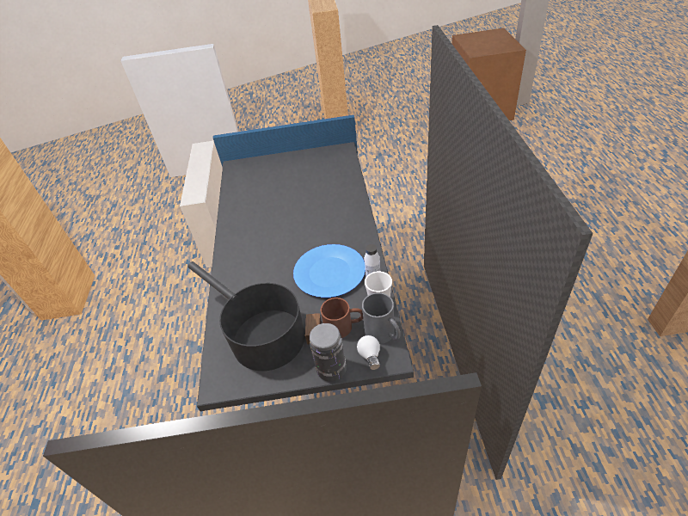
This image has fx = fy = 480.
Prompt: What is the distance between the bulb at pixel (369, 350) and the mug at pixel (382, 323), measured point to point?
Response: 7 cm

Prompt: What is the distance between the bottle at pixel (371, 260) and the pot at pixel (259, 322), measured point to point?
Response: 35 cm

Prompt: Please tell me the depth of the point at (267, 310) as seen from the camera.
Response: 133 cm

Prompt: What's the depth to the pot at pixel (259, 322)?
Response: 131 cm

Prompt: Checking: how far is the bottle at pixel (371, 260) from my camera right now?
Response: 130 cm

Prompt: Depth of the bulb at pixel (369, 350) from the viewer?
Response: 116 cm

